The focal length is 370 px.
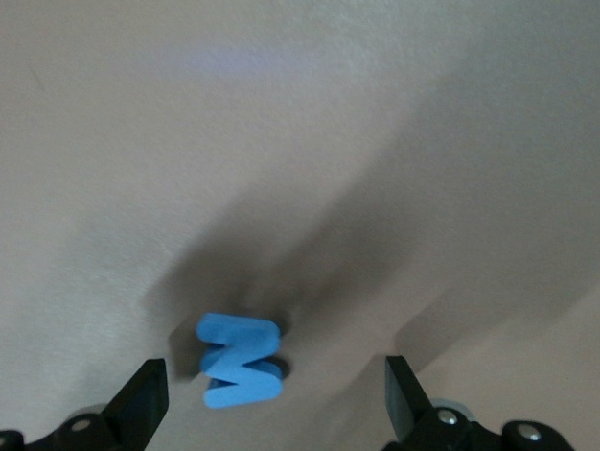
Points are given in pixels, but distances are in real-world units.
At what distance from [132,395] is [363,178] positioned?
0.11 metres

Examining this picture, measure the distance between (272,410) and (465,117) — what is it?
140mm

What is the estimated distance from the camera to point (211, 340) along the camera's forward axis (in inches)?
5.61

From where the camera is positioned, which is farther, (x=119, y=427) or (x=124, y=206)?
(x=124, y=206)

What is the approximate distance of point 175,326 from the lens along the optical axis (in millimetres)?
150

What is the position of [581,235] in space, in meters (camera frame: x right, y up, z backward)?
(0.108, -0.004, -0.140)

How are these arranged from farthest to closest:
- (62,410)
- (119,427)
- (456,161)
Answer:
(62,410) → (456,161) → (119,427)

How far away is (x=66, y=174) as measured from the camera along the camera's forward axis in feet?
0.45

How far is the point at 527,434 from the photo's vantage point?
0.09 metres

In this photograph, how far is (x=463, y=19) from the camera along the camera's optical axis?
125 mm

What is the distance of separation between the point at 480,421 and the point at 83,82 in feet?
0.68

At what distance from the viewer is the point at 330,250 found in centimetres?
14.3

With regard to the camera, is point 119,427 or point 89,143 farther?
point 89,143

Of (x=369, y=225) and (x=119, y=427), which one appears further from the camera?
(x=369, y=225)

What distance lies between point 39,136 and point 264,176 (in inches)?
3.28

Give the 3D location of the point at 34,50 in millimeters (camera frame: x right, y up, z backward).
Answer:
(-93, 61, -129)

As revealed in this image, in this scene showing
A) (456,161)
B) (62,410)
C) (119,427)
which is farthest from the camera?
(62,410)

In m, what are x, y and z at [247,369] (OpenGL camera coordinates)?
(-0.021, -0.057, -0.145)

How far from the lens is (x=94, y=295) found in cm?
14.8

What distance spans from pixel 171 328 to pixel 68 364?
4.8 centimetres

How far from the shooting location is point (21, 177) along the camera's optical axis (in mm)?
138

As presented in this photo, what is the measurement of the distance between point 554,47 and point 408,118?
5.4cm

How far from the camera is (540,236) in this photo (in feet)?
0.46
